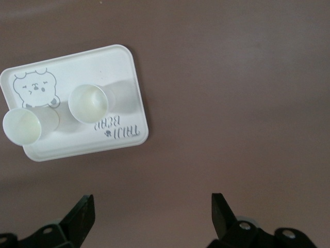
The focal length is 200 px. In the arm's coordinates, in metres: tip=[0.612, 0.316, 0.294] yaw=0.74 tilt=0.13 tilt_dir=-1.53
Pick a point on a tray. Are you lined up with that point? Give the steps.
Tray: pixel (106, 59)
Going straight down, the gripper lands at: (170, 122)
Gap right in the picture ≈ -0.139 m
Gap up in the picture ≈ 0.141 m
Picture right, in the arm's axes = (cos(yaw), sin(yaw)) = (cos(0.74), sin(0.74)) = (0.738, 0.674)
Picture up, in the arm's axes = (-sin(yaw), cos(yaw)) = (-0.674, 0.738)
Move = gap right · picture right + gap up · picture up = -0.139 · (0.738, 0.674) + 0.141 · (-0.674, 0.738) = (-0.198, 0.010) m
New position = tip + move = (0.612, 0.316) + (-0.198, 0.010) = (0.414, 0.326) m
Distance to move = √((-0.198)² + 0.010²) = 0.198 m
Lined up (within 0.02 m)? 0.198 ≥ 0.02, so no
